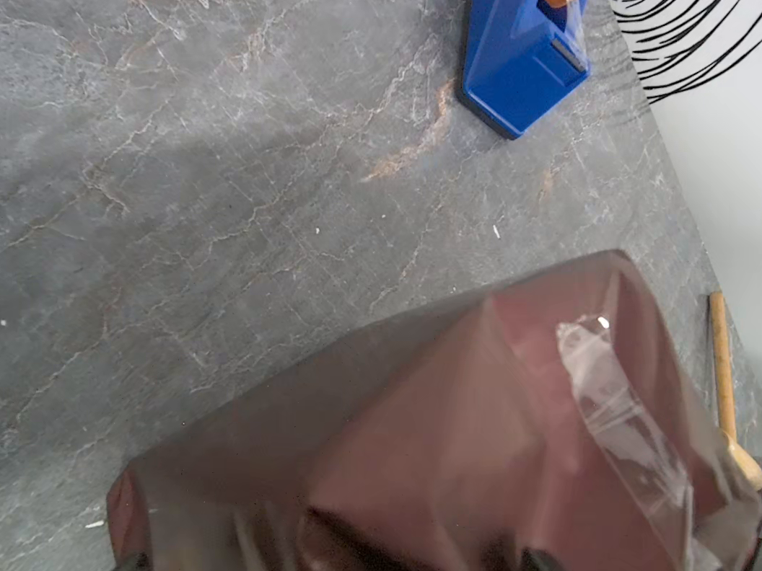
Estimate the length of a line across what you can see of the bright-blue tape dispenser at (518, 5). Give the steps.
True size ≈ 8.0 cm
Edge pixels: (467, 0), (582, 13)
Size in pixels = √((582 - 467)² + (13 - 0)²) = 116 px
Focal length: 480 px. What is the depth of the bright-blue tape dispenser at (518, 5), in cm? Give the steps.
Depth = focal length × true size / size in pixels = 480 × 8.0 / 116 = 33.1 cm
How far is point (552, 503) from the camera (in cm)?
10.0
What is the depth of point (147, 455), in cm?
17.6
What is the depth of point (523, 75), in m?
0.310
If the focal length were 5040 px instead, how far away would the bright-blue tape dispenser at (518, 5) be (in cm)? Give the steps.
Depth = focal length × true size / size in pixels = 5040 × 8.0 / 116 = 347.6 cm
